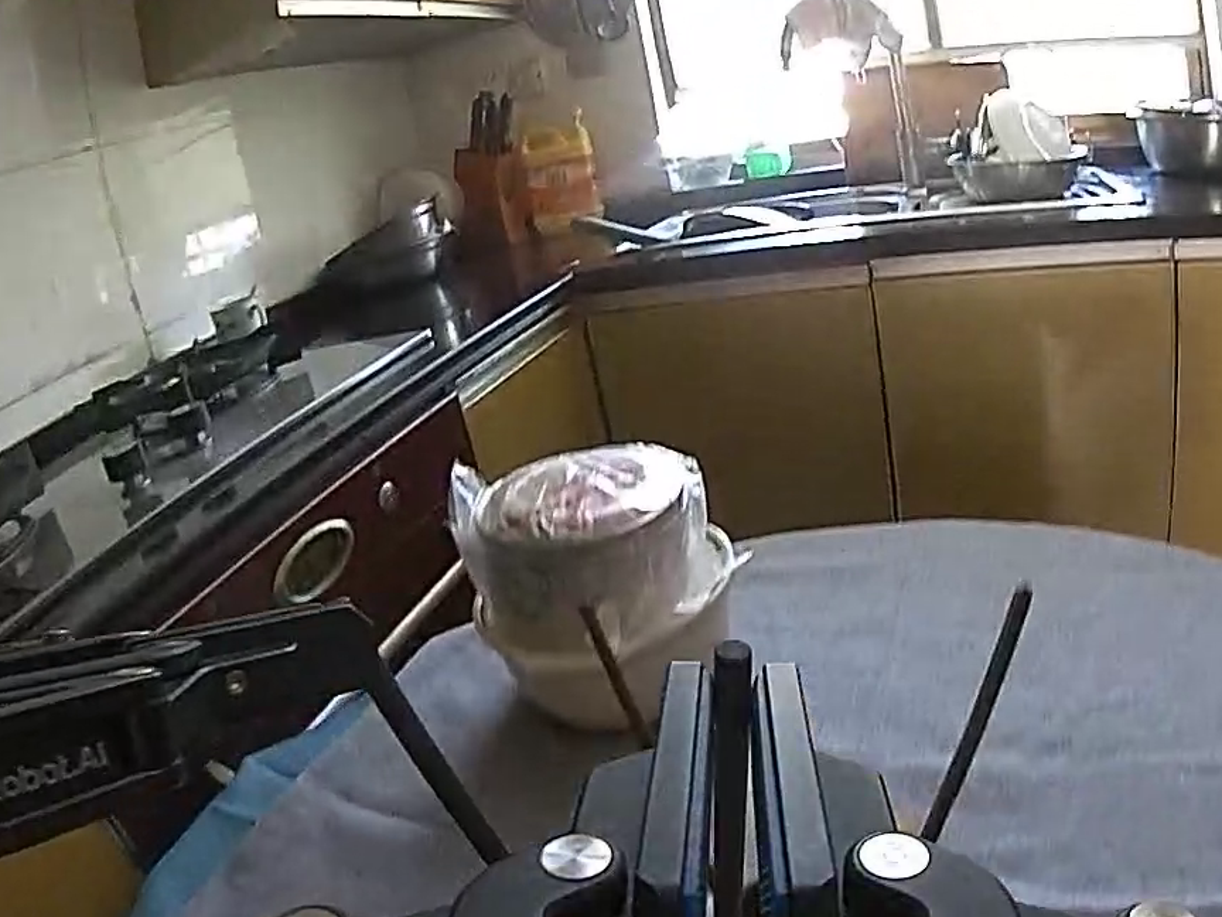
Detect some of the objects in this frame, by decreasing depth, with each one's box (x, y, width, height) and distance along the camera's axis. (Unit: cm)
- wooden knife block: [454, 149, 76, 96]; 164.7 cm
- stainless steel pot: [317, 197, 137, 95]; 144.6 cm
- stainless steel pot: [948, 156, 140, 49]; 128.6 cm
- white plastic bucket: [474, 528, 269, 204]; 53.5 cm

